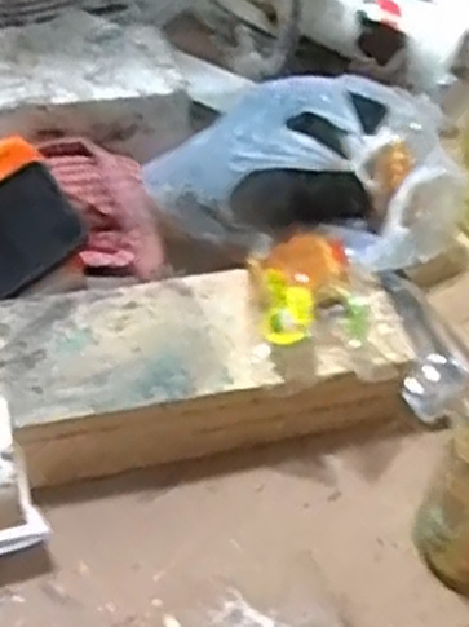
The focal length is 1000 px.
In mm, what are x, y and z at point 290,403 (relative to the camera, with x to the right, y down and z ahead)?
(39, 64, 703)

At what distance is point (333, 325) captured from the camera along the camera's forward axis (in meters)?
0.701

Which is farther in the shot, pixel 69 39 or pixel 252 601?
pixel 69 39

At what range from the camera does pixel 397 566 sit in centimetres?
69.3

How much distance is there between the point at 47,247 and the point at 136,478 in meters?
0.183

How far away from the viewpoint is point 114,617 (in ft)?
2.080

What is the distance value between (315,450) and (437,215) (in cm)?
22.5

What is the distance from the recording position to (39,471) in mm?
679

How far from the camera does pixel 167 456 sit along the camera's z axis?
712 mm

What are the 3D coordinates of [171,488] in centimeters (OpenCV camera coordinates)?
(-4.5, 12.4, 71.1)

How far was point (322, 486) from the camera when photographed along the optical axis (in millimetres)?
730

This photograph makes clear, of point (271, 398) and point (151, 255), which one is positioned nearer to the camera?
point (271, 398)

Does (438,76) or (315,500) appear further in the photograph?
(438,76)

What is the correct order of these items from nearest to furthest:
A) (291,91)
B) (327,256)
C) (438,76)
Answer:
(327,256)
(291,91)
(438,76)

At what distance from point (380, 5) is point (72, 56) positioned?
13.08 inches

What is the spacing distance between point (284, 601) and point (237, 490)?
8.7cm

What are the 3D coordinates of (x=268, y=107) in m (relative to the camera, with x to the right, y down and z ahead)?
(0.026, -0.159, 0.785)

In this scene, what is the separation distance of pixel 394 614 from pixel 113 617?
0.624 ft

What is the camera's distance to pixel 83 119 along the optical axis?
2.699 feet

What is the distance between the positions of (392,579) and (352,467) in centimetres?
9.3

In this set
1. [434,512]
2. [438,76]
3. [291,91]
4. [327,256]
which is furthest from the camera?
[438,76]

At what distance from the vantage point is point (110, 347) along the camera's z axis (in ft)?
2.273

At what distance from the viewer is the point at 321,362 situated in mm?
692
